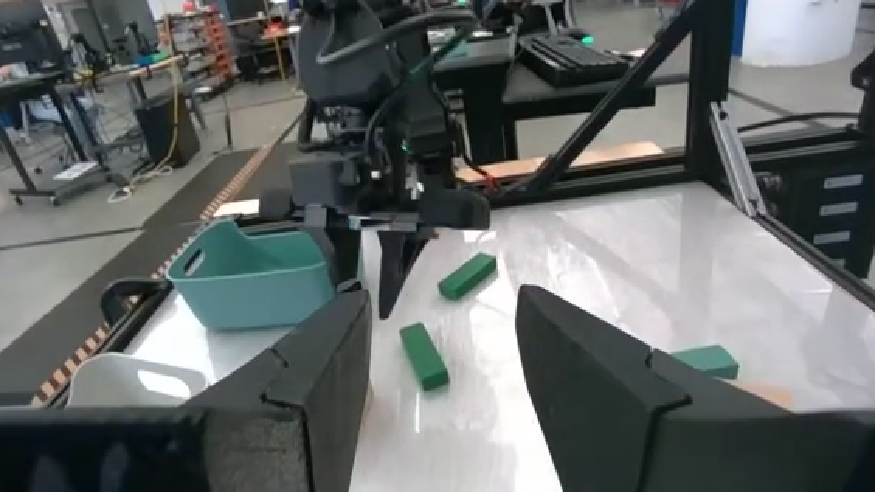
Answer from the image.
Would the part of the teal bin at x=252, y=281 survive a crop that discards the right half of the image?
Yes
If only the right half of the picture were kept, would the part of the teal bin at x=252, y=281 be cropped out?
Yes
